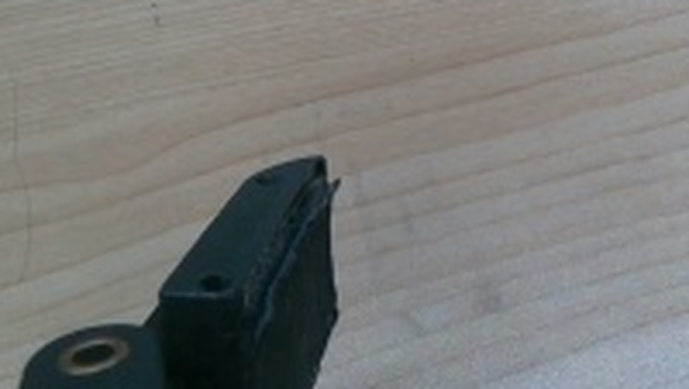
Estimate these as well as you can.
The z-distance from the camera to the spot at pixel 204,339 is 7 centimetres.
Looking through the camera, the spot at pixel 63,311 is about 16 centimetres away.
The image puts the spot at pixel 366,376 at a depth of 15 centimetres.
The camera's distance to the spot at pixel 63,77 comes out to 20 centimetres.
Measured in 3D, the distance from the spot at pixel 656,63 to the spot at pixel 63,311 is 15 centimetres.
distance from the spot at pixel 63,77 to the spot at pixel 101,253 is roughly 5 centimetres
